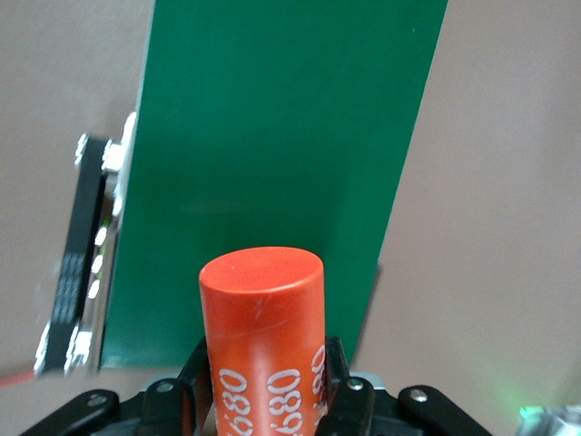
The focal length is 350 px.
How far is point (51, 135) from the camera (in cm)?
21.3
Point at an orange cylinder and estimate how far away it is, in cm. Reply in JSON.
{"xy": [263, 292], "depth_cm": 11.4}
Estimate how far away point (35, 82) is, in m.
0.20
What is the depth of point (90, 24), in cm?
20.7
